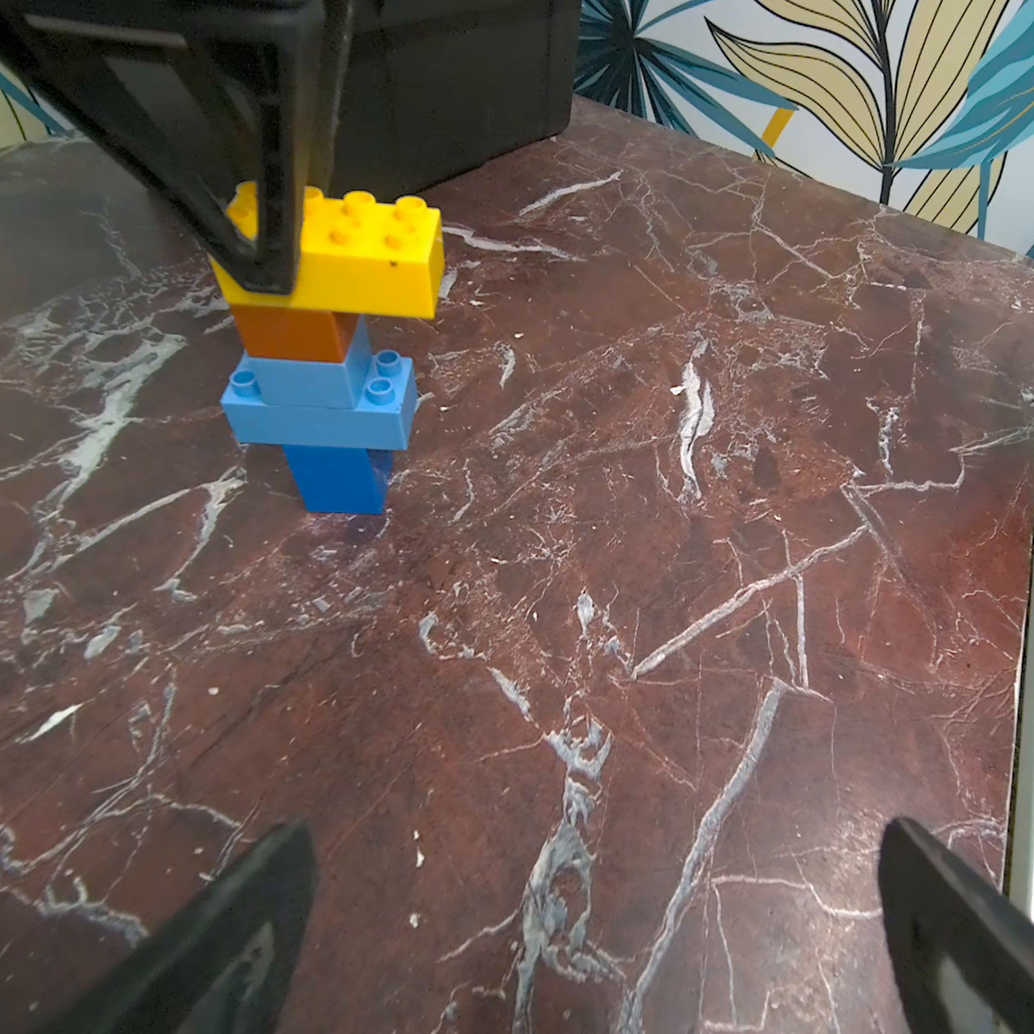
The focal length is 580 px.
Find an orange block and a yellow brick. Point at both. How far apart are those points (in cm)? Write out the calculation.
Orange block: pixel (308, 335), depth: about 19.3 cm
Yellow brick: pixel (370, 249), depth: about 17.4 cm
Offset across the image: about 3.4 cm
Depth offset = 19.3 - 17.4 = 1.9 cm
Total distance = sqrt(offset across the image^2 + depth offset^2) = sqrt(3.4^2 + 1.9^2) = 3.9 cm
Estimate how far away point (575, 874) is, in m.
0.184
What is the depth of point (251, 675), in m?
0.210
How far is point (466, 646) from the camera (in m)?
0.226
